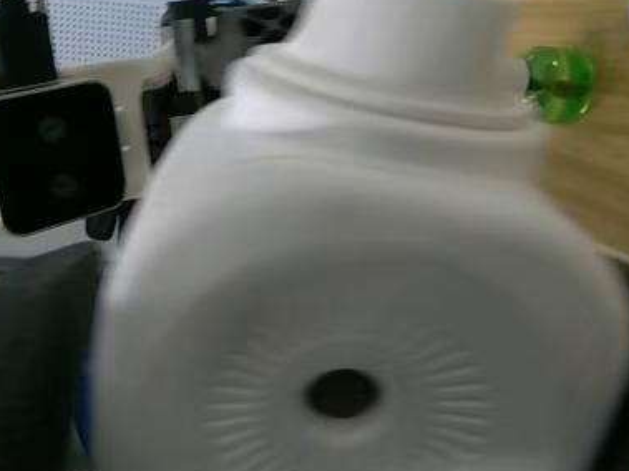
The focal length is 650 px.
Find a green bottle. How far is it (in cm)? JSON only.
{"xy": [558, 70], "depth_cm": 36.9}
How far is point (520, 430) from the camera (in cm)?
7.5
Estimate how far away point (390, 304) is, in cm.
6.9
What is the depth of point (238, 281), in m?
0.068
